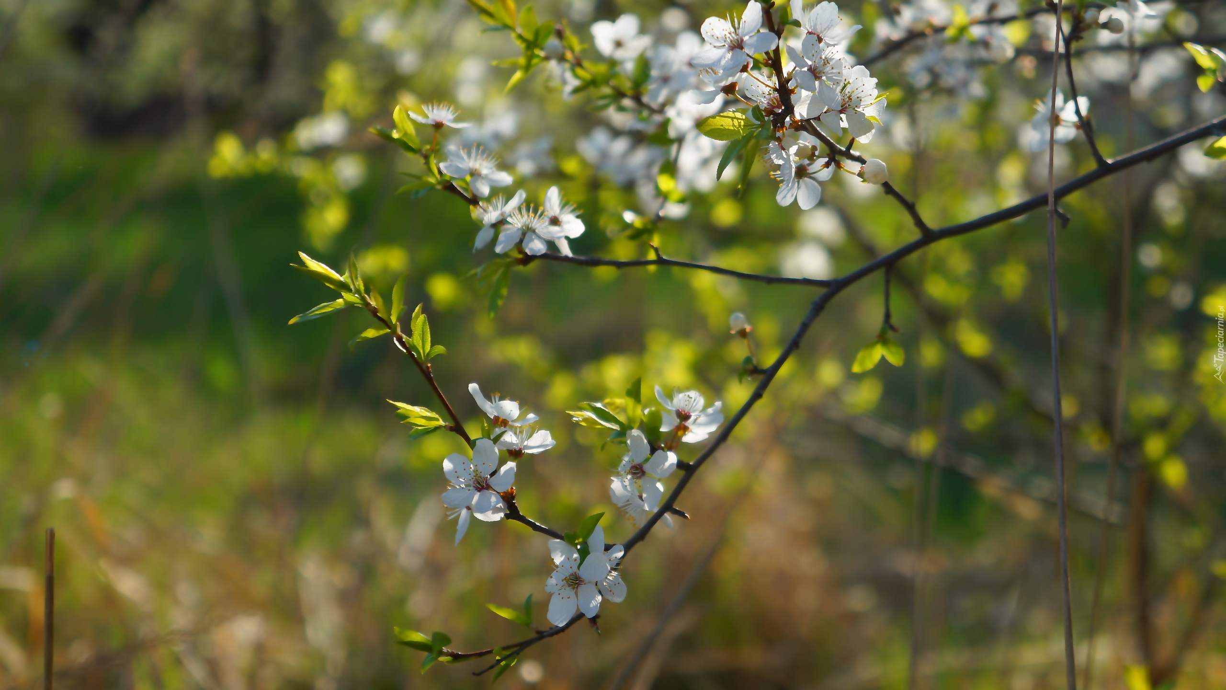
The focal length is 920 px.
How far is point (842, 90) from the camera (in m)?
0.192
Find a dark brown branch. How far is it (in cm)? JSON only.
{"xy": [675, 263], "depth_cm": 21.6}
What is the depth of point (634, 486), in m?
0.210
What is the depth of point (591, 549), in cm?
20.0
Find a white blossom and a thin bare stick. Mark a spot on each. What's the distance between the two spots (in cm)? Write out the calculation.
White blossom: at (476, 485), depth ≈ 20.6 cm
Thin bare stick: at (1057, 359), depth ≈ 21.4 cm
Gap in the image plane ≈ 13.6 cm
Depth gap = 21.4 - 20.6 = 0.8 cm
Straight-line distance = √(gap in the image plane² + depth gap²) = √(13.6² + 0.8²) = 13.6 cm
